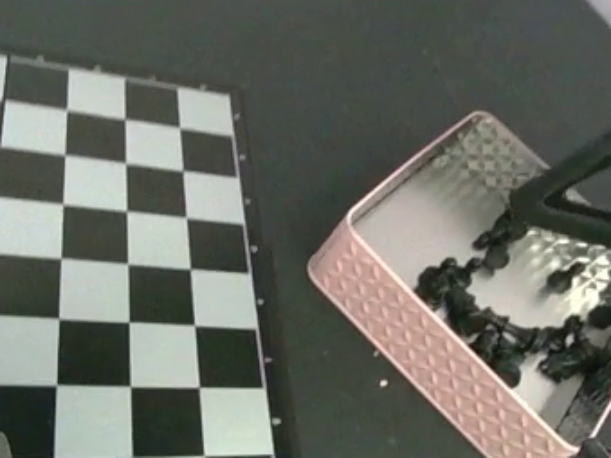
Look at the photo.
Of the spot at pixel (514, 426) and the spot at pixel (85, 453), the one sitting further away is the spot at pixel (514, 426).
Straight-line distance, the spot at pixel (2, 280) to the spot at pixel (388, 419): 0.205m.
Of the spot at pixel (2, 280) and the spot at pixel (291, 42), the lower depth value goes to the spot at pixel (2, 280).
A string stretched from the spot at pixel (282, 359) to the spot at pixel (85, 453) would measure 0.105m.
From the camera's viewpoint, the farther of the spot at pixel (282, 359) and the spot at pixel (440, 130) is the spot at pixel (440, 130).
